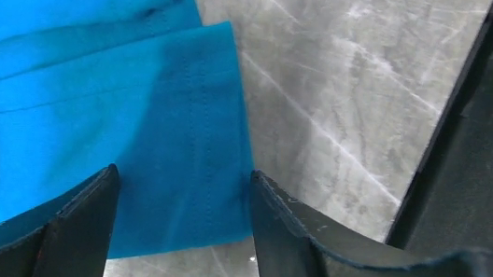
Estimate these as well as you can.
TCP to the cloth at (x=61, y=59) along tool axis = 0.039 m.
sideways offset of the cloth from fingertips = Left: 0.052 m.
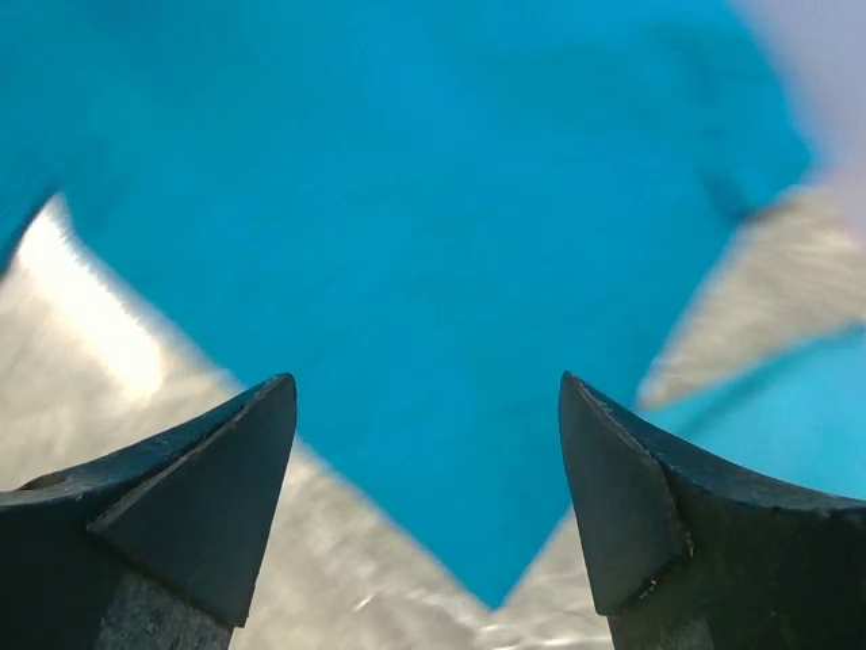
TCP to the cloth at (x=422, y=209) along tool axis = 0.189 m.
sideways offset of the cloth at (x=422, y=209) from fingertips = Left: 0.009 m.
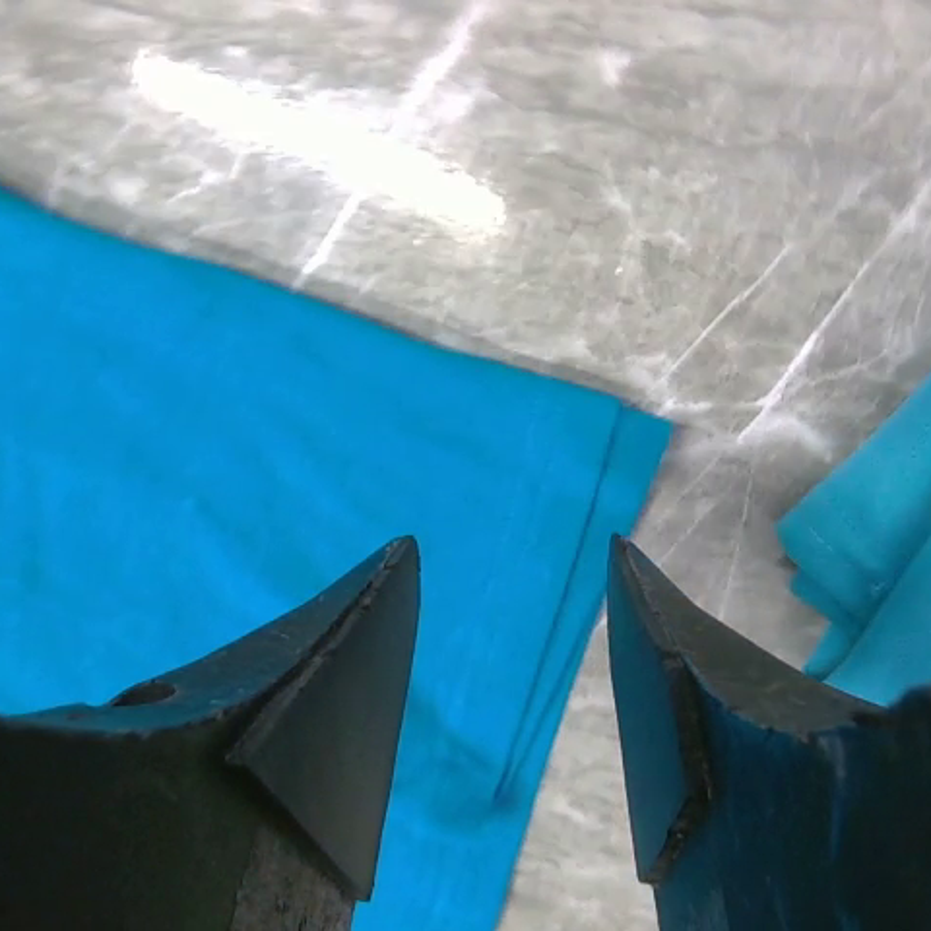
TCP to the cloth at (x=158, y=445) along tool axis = 0.064 m.
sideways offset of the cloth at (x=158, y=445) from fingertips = Left: 0.107 m.
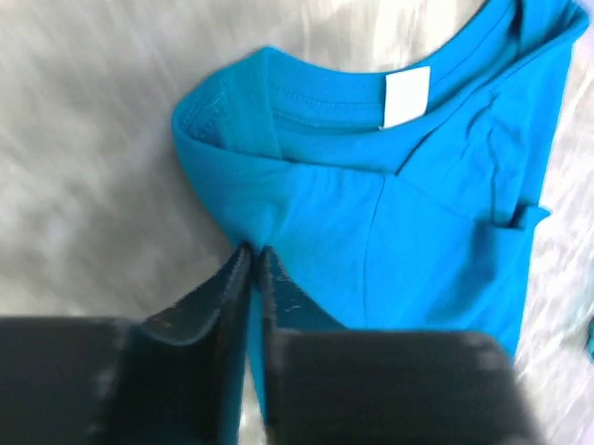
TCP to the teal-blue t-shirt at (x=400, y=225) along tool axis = 0.044 m.
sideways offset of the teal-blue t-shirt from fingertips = Right: 0.074 m.
